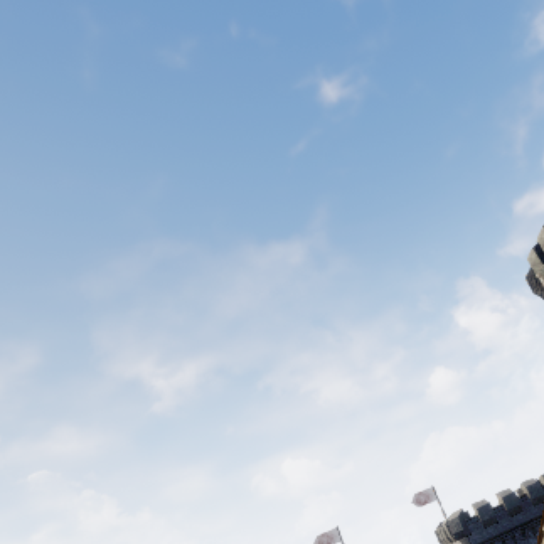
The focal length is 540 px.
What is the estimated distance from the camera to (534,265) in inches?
1208

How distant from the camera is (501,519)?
44.3 meters

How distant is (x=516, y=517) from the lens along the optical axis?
145 feet

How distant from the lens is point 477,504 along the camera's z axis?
45482 millimetres
